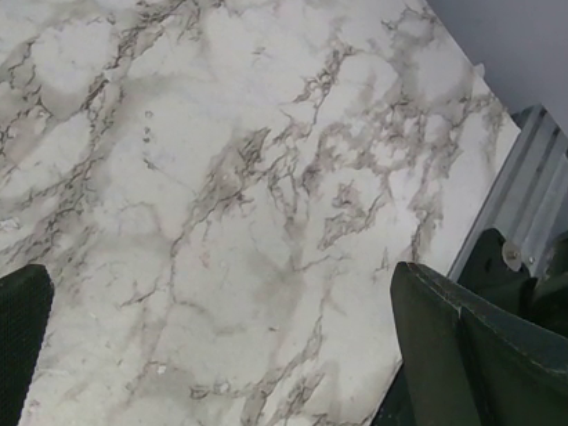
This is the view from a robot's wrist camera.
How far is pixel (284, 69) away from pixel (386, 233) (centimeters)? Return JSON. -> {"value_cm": 16.2}
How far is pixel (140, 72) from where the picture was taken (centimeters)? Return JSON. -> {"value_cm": 40.9}
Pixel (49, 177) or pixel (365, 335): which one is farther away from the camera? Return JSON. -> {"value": "pixel (365, 335)"}
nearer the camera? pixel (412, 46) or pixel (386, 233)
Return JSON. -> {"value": "pixel (386, 233)"}
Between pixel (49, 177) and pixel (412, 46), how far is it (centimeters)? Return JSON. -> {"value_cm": 40.3}
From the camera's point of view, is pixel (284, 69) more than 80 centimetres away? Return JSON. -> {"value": false}
